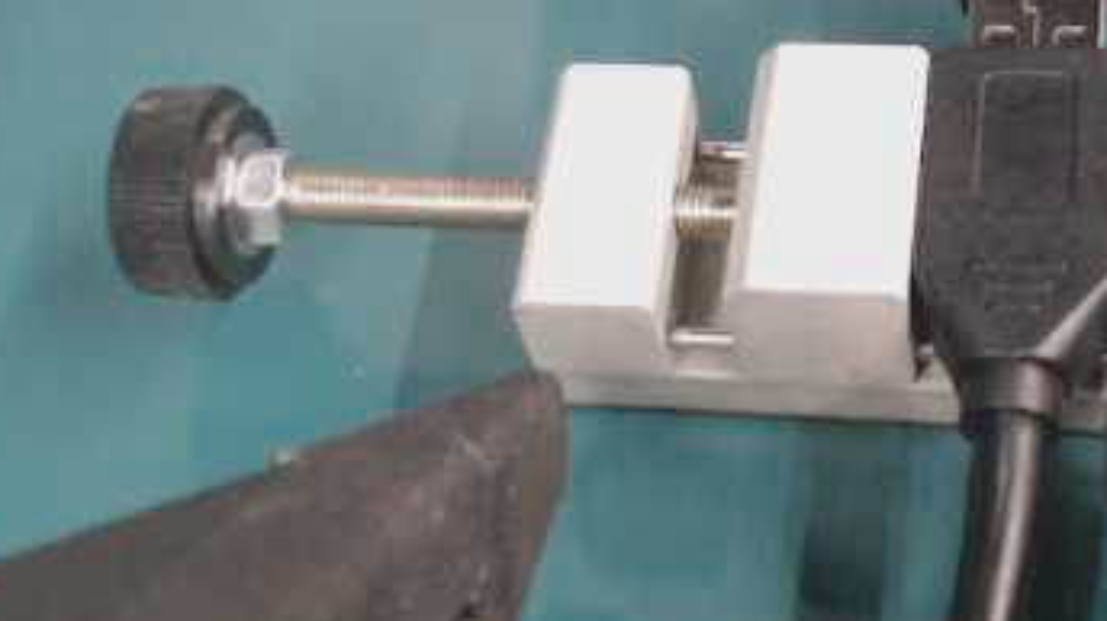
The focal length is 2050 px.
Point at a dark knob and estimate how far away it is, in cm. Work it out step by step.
Pixel: (168, 223)
Edges: (184, 293), (195, 88)
Size in pixels = √((195 - 184)² + (293 - 88)²) = 205 px
True size ≈ 1.8 cm
Depth = focal length × true size / size in pixels = 2050 × 1.8 / 205 = 18.0 cm
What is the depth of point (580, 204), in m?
0.172
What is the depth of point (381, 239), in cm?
19.6
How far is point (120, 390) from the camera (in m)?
0.190
